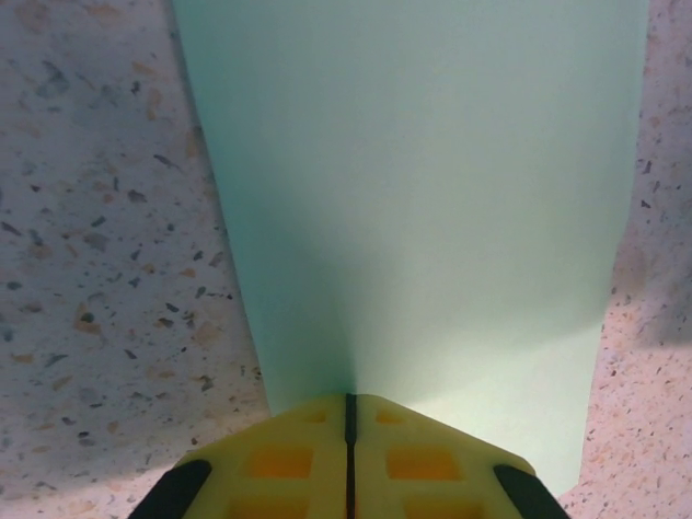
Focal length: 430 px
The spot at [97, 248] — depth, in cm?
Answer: Roughly 7.2cm.
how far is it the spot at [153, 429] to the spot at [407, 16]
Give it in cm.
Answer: My estimate is 9.3cm.
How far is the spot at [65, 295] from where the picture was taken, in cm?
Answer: Estimated at 7.2cm.
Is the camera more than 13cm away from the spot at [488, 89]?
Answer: No
